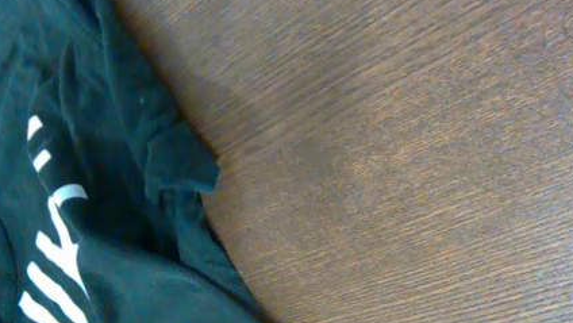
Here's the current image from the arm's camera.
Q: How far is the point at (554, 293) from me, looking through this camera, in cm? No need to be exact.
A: 19cm
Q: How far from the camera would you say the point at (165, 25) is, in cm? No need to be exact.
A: 29cm
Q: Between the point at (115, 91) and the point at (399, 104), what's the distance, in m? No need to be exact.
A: 0.17m
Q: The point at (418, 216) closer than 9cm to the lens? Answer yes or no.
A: no
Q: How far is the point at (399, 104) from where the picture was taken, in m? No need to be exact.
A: 0.22m
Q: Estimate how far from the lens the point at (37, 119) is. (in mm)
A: 318mm
